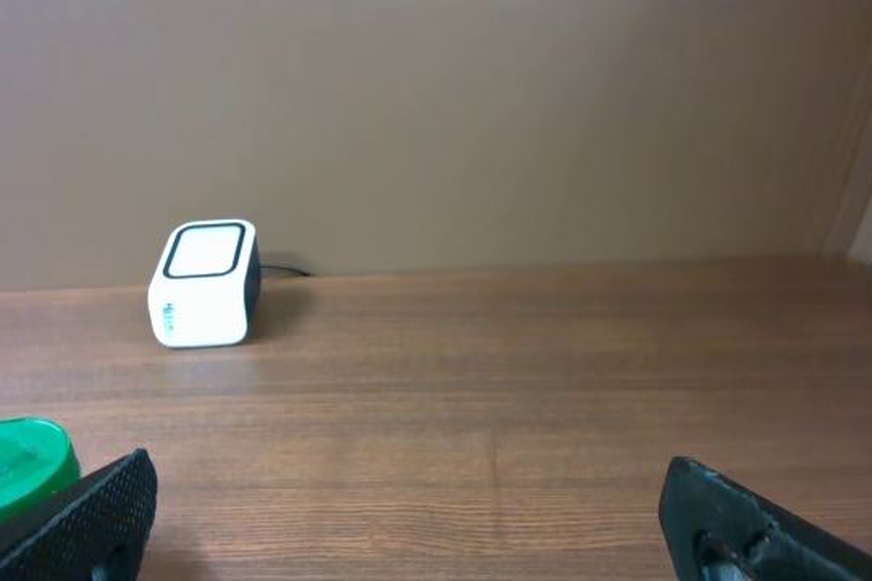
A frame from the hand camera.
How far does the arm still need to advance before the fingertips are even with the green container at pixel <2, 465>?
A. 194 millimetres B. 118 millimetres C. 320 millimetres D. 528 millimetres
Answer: B.
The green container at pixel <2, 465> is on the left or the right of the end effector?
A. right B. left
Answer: B.
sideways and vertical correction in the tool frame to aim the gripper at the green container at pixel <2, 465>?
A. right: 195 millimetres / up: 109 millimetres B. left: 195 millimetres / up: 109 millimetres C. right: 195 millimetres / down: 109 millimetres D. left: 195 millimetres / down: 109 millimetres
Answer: D.
